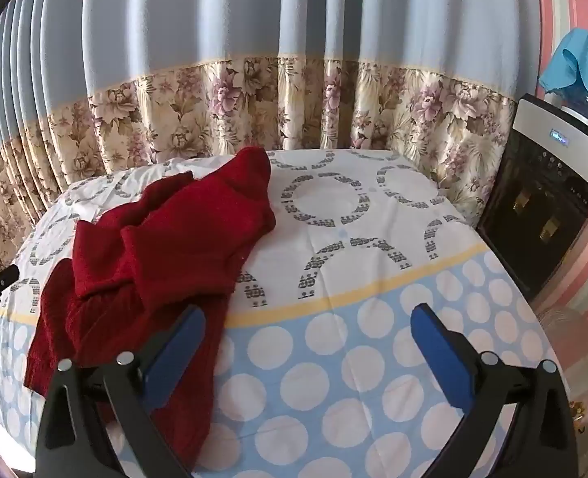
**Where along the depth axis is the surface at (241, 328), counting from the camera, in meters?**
Seen from the camera, the surface at (241, 328) lies at a depth of 0.259 m.

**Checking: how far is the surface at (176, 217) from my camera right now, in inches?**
In this image, the depth of the surface at (176, 217) is roughly 12.0 in.

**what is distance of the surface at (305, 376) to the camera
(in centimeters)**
The camera sees the surface at (305, 376) at a depth of 21.8 cm.

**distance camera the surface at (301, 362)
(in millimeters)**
Relative to the camera, the surface at (301, 362) sits at a depth of 229 mm.

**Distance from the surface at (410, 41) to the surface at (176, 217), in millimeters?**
A string stretched from the surface at (176, 217) to the surface at (410, 41) would measure 757 mm.

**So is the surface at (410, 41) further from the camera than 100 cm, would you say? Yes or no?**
No.

